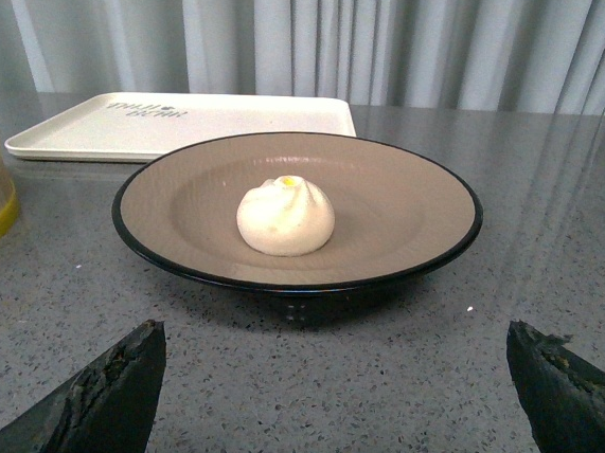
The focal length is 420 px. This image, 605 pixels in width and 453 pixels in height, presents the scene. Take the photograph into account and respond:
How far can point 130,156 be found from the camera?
0.43 metres

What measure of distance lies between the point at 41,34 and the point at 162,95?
229 millimetres

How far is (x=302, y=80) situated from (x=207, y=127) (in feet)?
0.69

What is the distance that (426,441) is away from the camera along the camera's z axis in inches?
6.68

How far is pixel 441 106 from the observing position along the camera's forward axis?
699mm

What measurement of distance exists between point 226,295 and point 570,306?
205mm

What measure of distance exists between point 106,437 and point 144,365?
1.6 cm

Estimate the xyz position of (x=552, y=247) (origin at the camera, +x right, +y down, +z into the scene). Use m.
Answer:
(0.184, 0.015, 0.312)

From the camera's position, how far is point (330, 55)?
662 mm

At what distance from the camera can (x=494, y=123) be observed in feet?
2.02

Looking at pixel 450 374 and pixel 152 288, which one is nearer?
pixel 450 374

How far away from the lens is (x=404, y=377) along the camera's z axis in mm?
199

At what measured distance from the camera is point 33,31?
2.201 feet

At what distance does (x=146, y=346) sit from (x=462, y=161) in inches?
17.69

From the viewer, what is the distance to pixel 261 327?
0.23m

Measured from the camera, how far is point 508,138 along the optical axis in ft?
1.83

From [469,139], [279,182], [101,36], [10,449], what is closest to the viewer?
[10,449]

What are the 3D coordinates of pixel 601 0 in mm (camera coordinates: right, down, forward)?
(399, -302, 578)

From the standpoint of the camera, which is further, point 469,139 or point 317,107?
point 317,107

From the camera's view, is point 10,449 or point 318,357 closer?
point 10,449

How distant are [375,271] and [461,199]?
10.6cm

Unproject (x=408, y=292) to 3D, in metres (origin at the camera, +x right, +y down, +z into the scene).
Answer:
(0.064, 0.040, 0.257)

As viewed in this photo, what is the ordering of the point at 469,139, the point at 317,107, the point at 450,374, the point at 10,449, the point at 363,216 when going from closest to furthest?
the point at 10,449 < the point at 450,374 < the point at 363,216 < the point at 469,139 < the point at 317,107
